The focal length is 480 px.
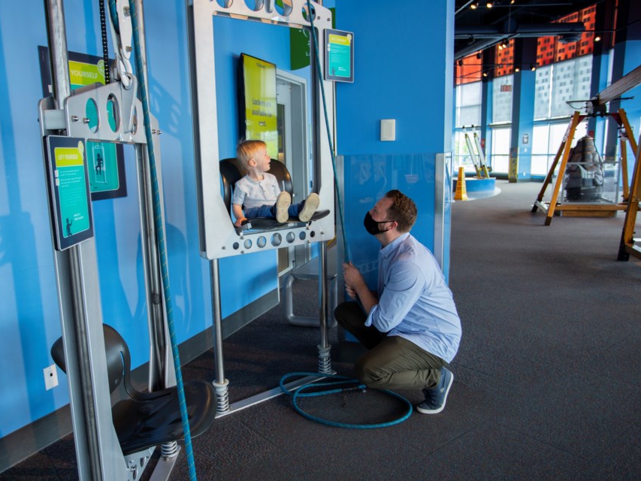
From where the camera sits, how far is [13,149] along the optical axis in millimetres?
2037

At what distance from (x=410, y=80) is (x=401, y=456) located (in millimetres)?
1974

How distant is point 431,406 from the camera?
8.11 feet

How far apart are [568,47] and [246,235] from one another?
671 inches

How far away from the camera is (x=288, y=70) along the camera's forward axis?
425 cm

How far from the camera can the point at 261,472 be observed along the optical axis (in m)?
2.04

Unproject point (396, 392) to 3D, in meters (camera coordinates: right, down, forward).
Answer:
(0.42, 0.85, 2.69)

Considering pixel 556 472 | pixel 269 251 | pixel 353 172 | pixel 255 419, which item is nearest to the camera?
pixel 556 472

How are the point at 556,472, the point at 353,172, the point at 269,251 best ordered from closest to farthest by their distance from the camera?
1. the point at 556,472
2. the point at 353,172
3. the point at 269,251

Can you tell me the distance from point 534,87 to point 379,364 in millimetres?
17807

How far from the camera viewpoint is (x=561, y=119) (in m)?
16.4

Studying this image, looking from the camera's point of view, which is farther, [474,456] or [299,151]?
[299,151]

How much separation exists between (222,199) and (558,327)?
2710 mm

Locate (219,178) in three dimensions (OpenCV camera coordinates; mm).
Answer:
(-468, -289, 2263)

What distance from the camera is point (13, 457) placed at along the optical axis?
212cm

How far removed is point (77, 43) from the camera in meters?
2.31

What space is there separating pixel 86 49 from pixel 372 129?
1.54 metres

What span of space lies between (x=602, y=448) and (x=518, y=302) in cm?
213

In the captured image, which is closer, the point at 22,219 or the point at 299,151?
the point at 22,219

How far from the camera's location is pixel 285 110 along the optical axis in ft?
14.2

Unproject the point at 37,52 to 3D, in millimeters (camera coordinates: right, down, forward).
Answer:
(-1224, -813, 2120)

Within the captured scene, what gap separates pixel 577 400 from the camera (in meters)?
2.53

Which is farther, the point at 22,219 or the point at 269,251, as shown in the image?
the point at 269,251
